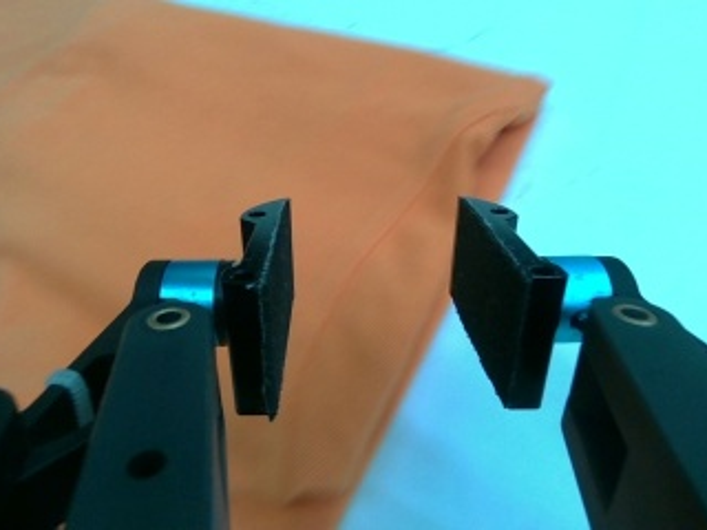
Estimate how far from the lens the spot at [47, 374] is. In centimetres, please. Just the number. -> 17.2
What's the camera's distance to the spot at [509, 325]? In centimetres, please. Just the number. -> 8.7
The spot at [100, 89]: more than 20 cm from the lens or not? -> yes
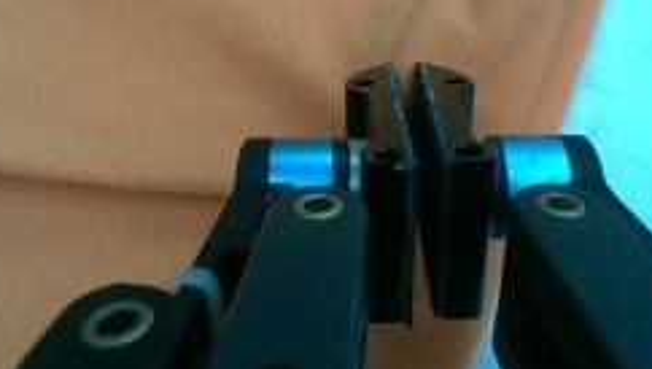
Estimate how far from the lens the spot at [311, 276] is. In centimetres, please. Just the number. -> 6.4
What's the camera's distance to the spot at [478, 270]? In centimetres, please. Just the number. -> 8.6
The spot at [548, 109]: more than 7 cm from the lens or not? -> yes
